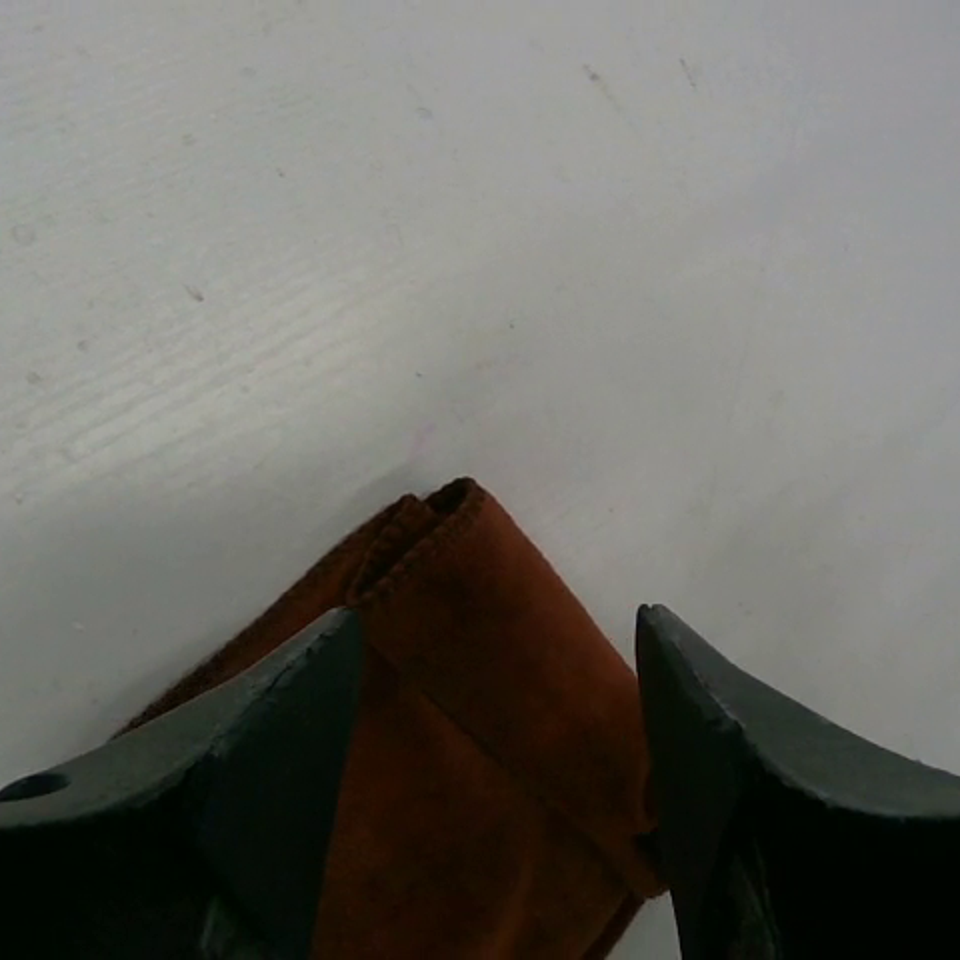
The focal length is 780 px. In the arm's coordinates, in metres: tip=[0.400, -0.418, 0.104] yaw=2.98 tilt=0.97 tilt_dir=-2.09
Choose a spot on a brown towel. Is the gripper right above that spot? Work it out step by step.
Brown towel: at (493, 825)
Going straight down, the gripper lands at: (394, 587)
Offset right in the picture ≈ 0.034 m
Offset up in the picture ≈ -0.071 m
Picture right, in the arm's axes = (cos(yaw), sin(yaw)) = (cos(2.98), sin(2.98)) = (-0.987, 0.161)
Picture up, in the arm's axes = (-sin(yaw), cos(yaw)) = (-0.161, -0.987)
Move = offset right × picture right + offset up × picture up = 0.034 × (-0.987, 0.161) + (-0.071) × (-0.161, -0.987) = (-0.022, 0.076) m
Goal = tip + move = (0.400, -0.418) + (-0.022, 0.076) = (0.378, -0.342) m
Length of the move = √((-0.022)² + 0.076²) = 0.079 m
Lined up (within 0.02 m)? 0.079 ≥ 0.02, so no
